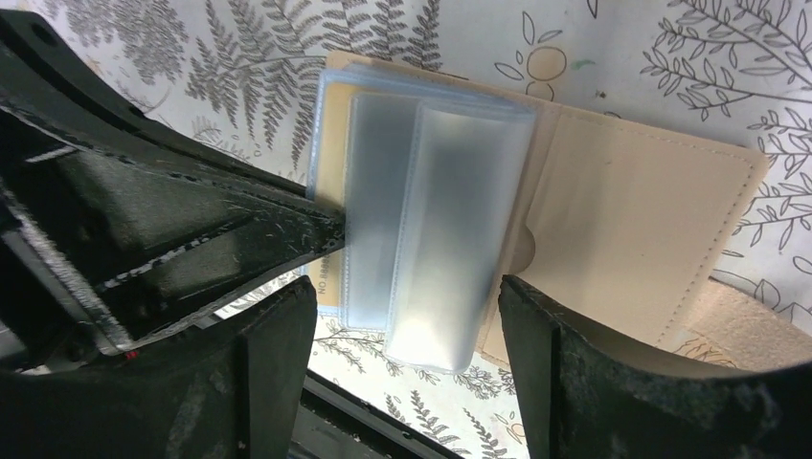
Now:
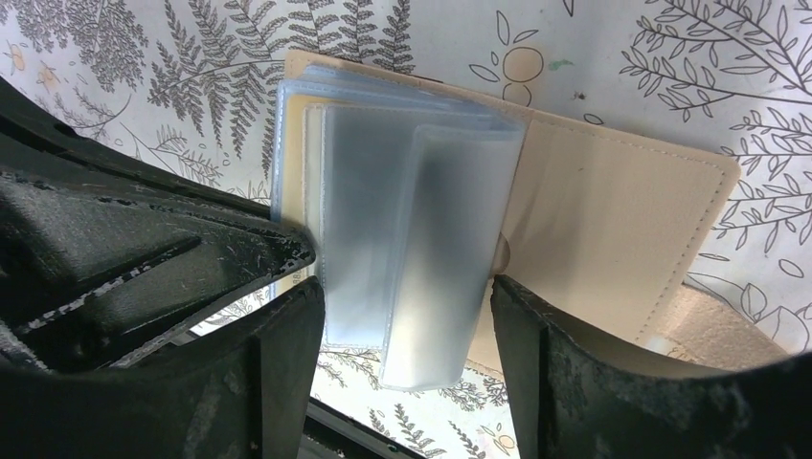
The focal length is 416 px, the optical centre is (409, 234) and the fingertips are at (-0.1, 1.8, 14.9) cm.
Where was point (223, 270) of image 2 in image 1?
[271, 246]
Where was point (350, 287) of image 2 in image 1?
[369, 271]
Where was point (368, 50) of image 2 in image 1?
[397, 47]
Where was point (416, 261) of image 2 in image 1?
[425, 243]
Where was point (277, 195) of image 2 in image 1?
[314, 179]
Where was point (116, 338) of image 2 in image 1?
[173, 303]
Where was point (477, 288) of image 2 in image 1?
[486, 272]
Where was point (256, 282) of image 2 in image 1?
[300, 259]
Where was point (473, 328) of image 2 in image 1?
[483, 313]
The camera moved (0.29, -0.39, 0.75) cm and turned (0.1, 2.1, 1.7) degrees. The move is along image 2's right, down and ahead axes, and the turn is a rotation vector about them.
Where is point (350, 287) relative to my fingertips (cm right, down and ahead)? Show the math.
Same point in image 1: (369, 271)
Lens distortion: small
Corrected for the turn = (369, 271) rotated by (-0.1, -2.1, -1.7) degrees = (355, 273)
Parallax in y = 273 - 287 = -14 px
Pixels from centre = 273 - 234 = 39 px
Depth = (focal length * move down - pixels from centre * move ahead) / parallax = (416 * (-0.39) - 39 * 0.75) / (-14) = (-162.24 - 29.25) / (-14) = -191.49 / (-14) = 13.7 cm
Right of the camera = (x - centre x) * depth / focal length = (350 - 409) * 13.7 / 416 = -1.9 cm
Down from the camera = (y - centre y) * depth / focal length = (287 - 234) * 13.7 / 416 = 1.7 cm
From the fingertips = (right, down, depth) - fingertips = (-1.9, 1.7, 13.7) - (-0.1, 1.8, 14.9) = (-1.8, -0.1, -1.2) cm
Would the fingertips close on that exact spot? maybe
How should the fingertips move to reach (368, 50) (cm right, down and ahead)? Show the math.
Same point in image 1: (397, 47)
Lens distortion: small
Corrected for the turn = (397, 47) rotated by (-0.1, -2.1, -1.7) degrees = (376, 48)
Parallax in x = 376 - 368 = 8 px, too small to triangulate
Depth by eye ~ 15.3 cm
Right of the camera = (x - centre x) * depth / focal length = (368 - 409) * 15.3 / 416 = -1.5 cm
Down from the camera = (y - centre y) * depth / focal length = (50 - 234) * 15.3 / 416 = -6.8 cm
From the fingertips = (right, down, depth) - fingertips = (-1.5, -6.8, 15.3) - (-0.1, 1.8, 14.9) = (-1.4, -8.6, 0.4) cm
Would the fingertips close on that exact spot? no
